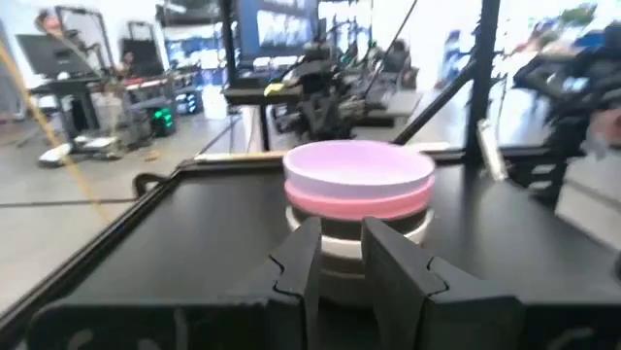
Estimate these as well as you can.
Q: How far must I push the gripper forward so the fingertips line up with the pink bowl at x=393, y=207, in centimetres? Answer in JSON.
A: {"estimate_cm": 15.0}
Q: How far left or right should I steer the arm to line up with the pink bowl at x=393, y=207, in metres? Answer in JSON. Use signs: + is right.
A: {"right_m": 0.059}
